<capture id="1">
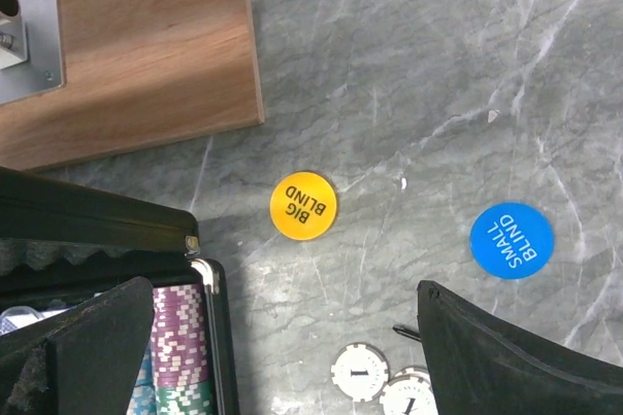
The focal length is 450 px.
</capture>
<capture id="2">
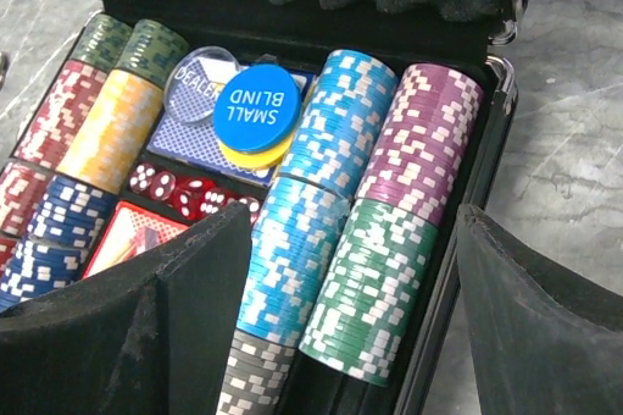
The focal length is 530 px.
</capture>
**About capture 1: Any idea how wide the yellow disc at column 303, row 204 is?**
around 5.1 centimeters

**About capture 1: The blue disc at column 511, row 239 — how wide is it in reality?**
around 5.1 centimeters

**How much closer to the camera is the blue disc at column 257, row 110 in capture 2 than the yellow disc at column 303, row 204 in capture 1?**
5.5 centimeters

